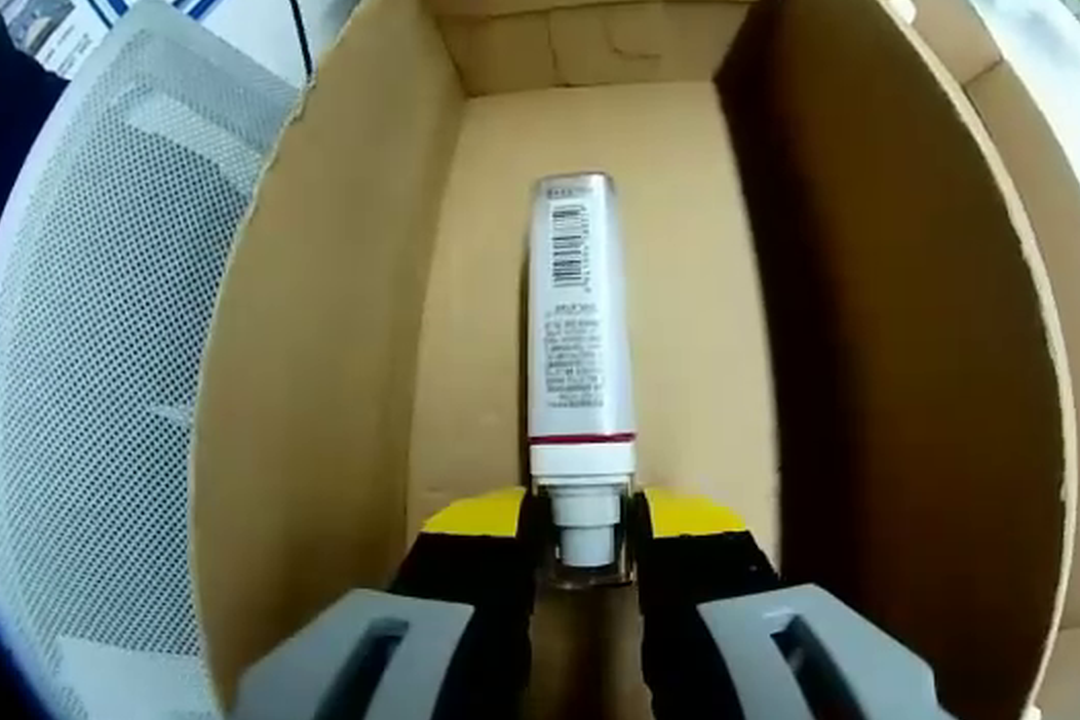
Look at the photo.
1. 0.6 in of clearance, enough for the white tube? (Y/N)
N
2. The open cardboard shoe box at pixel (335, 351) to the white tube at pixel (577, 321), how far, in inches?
around 2.6 in
